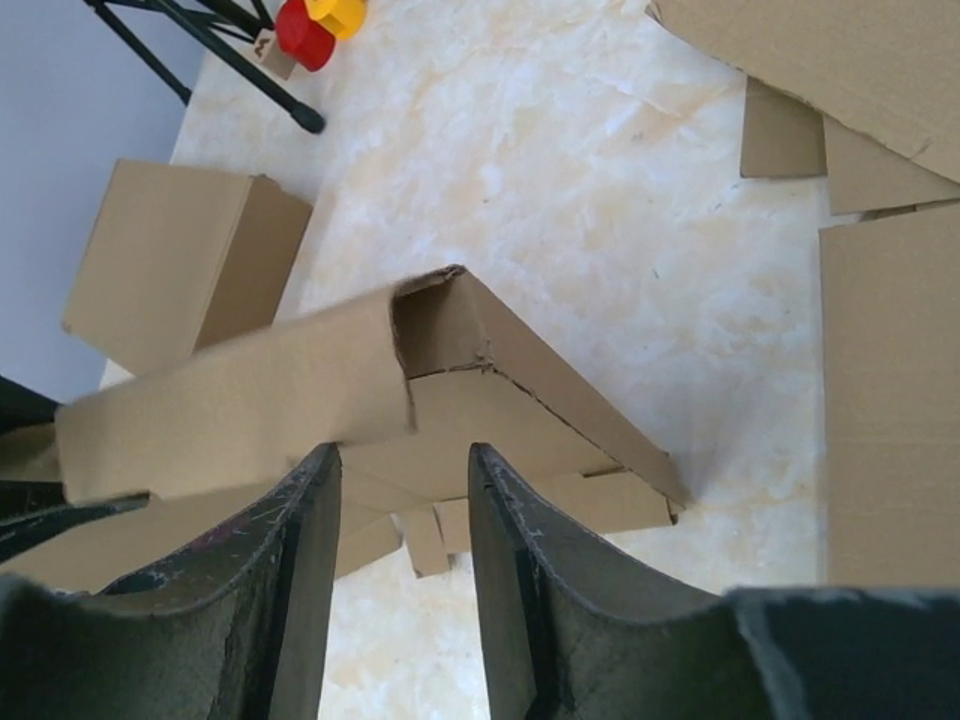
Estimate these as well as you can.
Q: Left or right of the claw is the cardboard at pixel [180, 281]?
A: I'd say left.
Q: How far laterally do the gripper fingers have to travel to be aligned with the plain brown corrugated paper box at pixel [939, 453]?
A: About 18.4 cm to the right.
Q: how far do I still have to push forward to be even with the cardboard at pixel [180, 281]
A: 30.7 cm ahead.
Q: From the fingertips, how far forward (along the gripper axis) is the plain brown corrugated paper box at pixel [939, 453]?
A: 3.9 cm forward.
